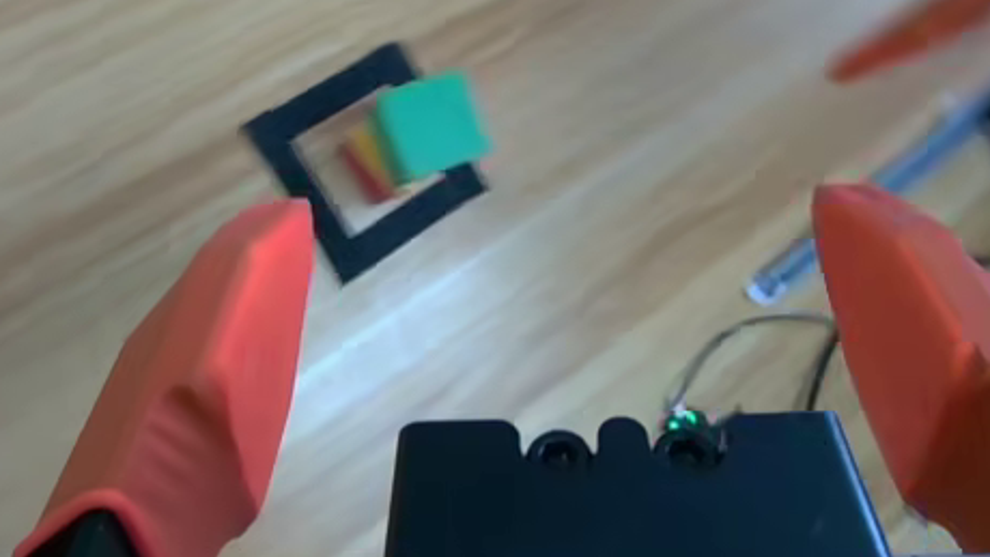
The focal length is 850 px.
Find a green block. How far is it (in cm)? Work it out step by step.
Position in the image: (431, 127)
Opposite edges: (382, 143), (477, 109)
Apparent span = √((477 − 382)² + (143 − 109)²) = 101 px
Actual span ≈ 4.7 cm
Depth = focal length × actual span ÷ apparent span = 850 × 4.7 ÷ 101 = 39.6 cm
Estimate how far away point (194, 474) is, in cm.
9.3
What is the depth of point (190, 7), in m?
0.453
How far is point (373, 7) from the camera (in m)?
0.485
